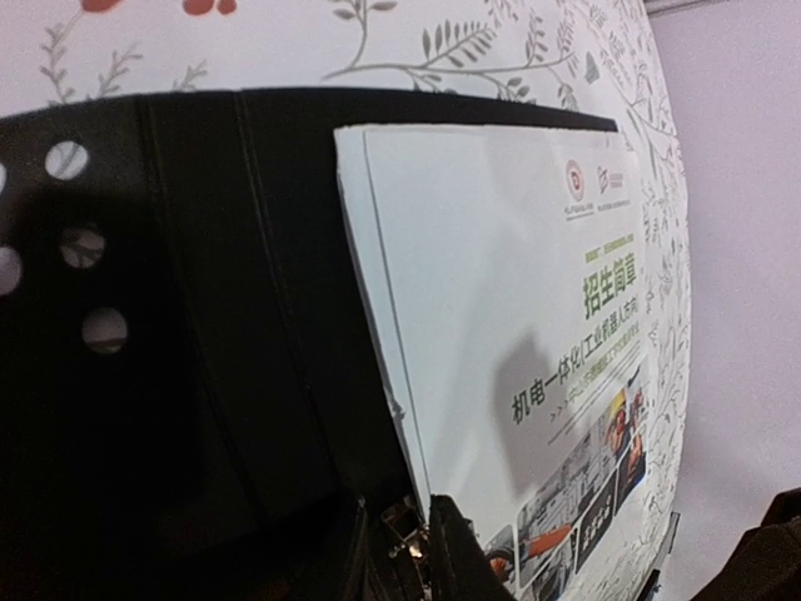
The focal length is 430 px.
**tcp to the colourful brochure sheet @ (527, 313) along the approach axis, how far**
64 mm

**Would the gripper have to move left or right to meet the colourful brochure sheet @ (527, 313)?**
right

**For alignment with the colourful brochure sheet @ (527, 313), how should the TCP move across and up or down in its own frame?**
right: 44 mm and up: 21 mm

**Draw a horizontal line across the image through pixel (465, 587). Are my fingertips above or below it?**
above

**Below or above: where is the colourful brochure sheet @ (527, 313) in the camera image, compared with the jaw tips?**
above

